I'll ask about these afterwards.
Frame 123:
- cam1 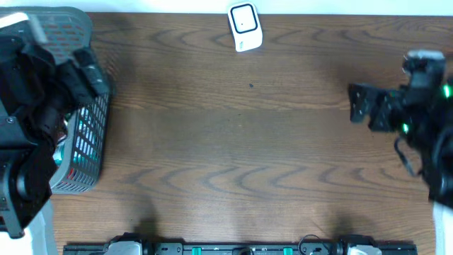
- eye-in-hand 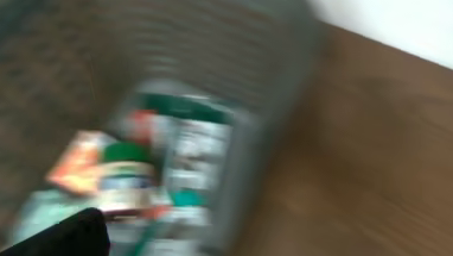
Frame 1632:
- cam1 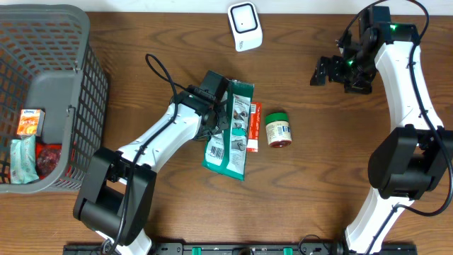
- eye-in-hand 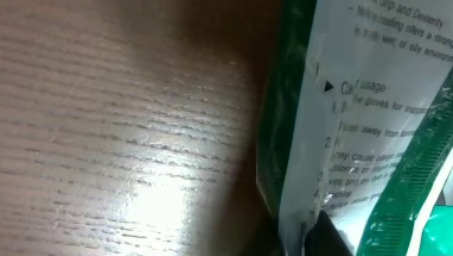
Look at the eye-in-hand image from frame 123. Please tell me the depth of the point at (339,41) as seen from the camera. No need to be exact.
69 cm
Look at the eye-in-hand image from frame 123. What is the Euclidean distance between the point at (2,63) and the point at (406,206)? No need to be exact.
53 cm
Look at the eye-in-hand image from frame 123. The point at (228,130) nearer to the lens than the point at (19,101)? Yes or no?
no
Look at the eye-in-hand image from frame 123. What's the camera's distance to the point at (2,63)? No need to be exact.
42 cm
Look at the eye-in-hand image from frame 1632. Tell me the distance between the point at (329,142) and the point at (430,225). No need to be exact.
7 cm
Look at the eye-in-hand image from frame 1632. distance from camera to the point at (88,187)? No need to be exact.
14 cm
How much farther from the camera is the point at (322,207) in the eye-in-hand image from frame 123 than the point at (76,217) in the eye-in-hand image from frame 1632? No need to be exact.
41 cm
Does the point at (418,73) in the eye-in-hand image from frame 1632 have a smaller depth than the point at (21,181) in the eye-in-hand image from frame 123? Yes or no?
yes
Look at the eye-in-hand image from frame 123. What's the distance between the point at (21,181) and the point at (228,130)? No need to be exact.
26 cm
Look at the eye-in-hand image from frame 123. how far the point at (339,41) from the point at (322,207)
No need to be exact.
32 cm
